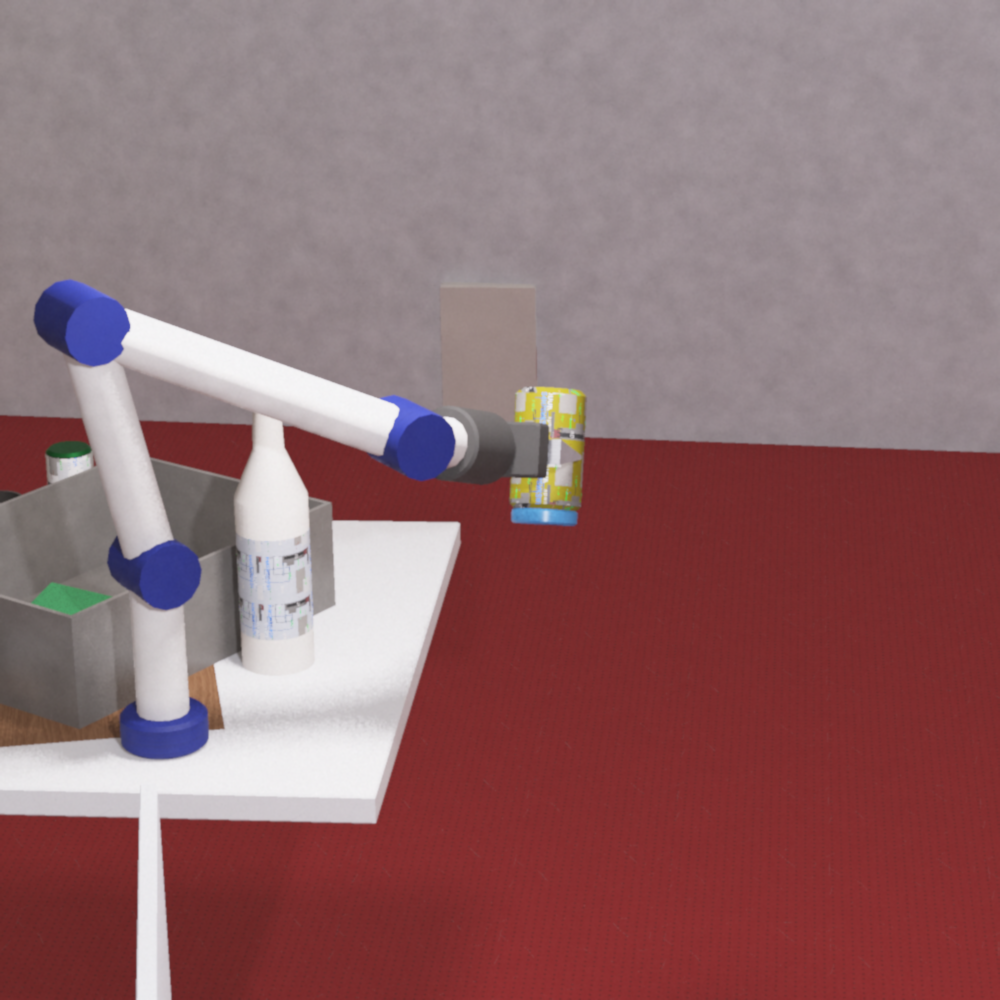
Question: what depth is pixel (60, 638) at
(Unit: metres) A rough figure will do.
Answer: 3.0 metres

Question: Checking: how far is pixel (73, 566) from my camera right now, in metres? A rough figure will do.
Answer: 3.4 metres

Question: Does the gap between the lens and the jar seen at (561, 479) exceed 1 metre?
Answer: yes

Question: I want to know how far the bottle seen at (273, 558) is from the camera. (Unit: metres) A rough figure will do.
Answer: 3.1 metres

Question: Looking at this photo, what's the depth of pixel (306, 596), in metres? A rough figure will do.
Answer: 3.1 metres

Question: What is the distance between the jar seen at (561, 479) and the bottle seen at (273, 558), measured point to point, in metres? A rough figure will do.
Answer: 0.3 metres

